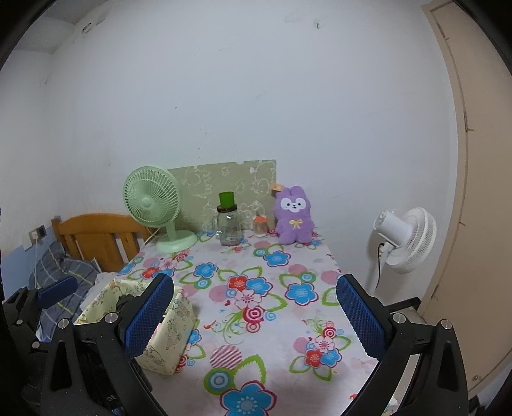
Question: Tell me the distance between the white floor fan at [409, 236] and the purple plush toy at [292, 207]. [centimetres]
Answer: 50.0 cm

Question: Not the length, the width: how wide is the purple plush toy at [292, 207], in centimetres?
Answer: 12.3 cm

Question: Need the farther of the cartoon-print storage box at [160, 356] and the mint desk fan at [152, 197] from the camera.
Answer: the mint desk fan

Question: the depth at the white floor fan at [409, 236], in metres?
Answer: 0.600 m

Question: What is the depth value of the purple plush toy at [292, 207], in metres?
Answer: 0.697 m

